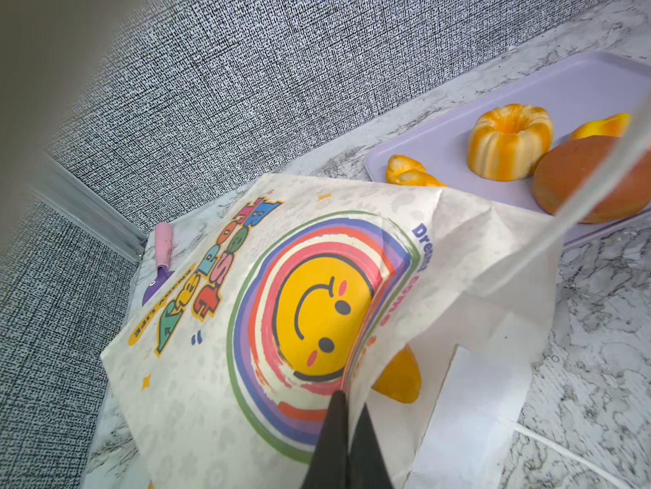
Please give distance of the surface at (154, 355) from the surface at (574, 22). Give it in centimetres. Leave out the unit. 77.4
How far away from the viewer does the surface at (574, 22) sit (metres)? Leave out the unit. 0.470
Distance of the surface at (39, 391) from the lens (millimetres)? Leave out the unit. 364
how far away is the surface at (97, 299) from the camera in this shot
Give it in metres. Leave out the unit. 0.484
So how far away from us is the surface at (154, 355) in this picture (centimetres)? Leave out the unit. 19.8
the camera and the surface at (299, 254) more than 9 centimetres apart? Yep.
